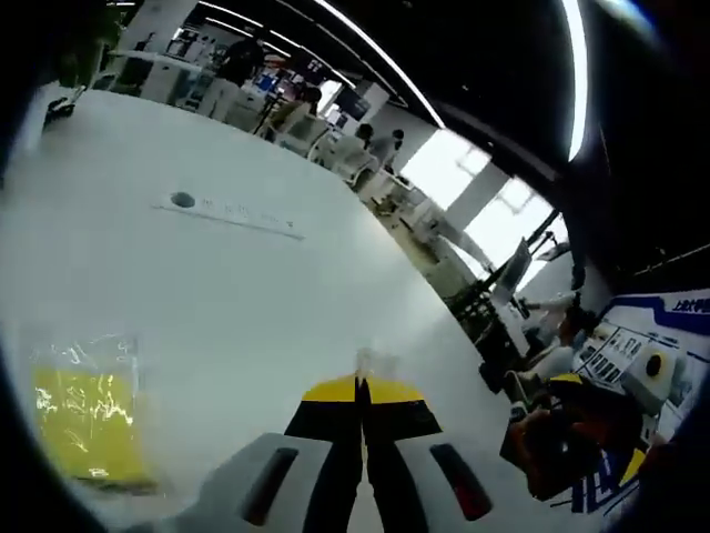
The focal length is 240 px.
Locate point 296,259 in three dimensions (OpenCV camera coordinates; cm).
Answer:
(-10.3, -1.1, 37.8)

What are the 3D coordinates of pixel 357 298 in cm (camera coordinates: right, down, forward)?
(-0.3, 5.7, 41.5)

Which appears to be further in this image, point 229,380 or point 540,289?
point 540,289

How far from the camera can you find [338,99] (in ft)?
9.20

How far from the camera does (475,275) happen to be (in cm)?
190.6

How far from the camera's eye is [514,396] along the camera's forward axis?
3.498ft

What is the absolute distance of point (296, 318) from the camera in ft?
0.94

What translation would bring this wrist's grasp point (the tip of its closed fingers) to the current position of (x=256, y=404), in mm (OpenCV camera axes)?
(-89, 73, 45)

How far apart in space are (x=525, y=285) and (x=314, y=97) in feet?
15.07

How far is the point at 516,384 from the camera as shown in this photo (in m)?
1.10

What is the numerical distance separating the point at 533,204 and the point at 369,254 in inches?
196.16

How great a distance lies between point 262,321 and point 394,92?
277.64 inches

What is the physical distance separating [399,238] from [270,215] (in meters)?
4.05

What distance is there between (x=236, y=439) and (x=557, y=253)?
73.87 inches

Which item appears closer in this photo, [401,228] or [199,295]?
[199,295]

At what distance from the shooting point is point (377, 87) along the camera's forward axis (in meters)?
5.25

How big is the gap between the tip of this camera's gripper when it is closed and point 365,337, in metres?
0.23

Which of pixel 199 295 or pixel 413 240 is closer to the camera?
pixel 199 295

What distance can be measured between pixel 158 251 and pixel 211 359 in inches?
5.62

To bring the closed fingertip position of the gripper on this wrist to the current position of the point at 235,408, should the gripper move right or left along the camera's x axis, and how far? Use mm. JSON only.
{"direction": "left", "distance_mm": 103}

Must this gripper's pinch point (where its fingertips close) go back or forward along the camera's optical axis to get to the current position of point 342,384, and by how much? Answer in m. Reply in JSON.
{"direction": "back", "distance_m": 0.034}

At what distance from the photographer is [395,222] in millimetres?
4967

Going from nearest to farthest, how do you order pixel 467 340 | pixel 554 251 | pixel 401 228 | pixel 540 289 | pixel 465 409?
pixel 465 409
pixel 467 340
pixel 554 251
pixel 540 289
pixel 401 228

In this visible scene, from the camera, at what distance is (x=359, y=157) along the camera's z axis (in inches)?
111.59

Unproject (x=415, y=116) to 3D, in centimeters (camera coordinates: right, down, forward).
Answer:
(156.7, -420.0, 548.6)

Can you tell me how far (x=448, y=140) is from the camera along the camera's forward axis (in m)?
5.01

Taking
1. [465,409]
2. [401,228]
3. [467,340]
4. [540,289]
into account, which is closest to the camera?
[465,409]
